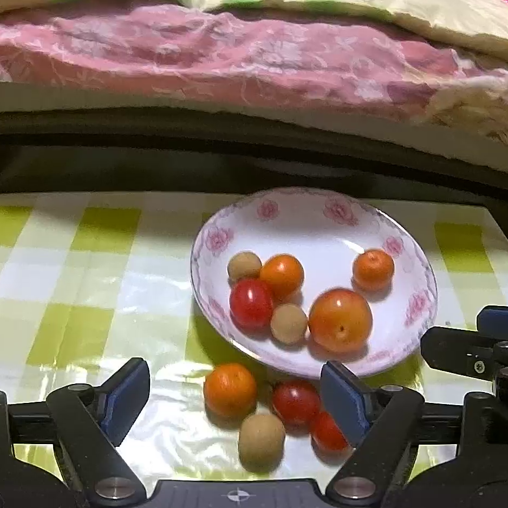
Q1. If the flowered plate @ x=347, y=229 stays put, does the brown longan @ x=262, y=441 need a nudge closer to the camera or farther from the camera to meet it?
A1. farther

Q2. Camera stays still; the flowered plate @ x=347, y=229 moves. Right or left to be horizontally centred?
A2. left

Q3. Compared with 60 millimeters, is the red-orange plum @ x=340, y=319 narrower? Write 1 for yes and 0 for no.
A3. 1

Q4. The brown longan @ x=262, y=441 is the destination. Which way should the red-orange plum @ x=340, y=319 be pushed: left or right?
A4. left

Q5. Direction in the image for moving the flowered plate @ x=347, y=229 to the red-orange plum @ x=340, y=319? Answer up or down.
A5. down

Q6. To get the red-orange plum @ x=340, y=319 onto the brown longan @ x=262, y=441, is the required image direction down or up?
A6. down

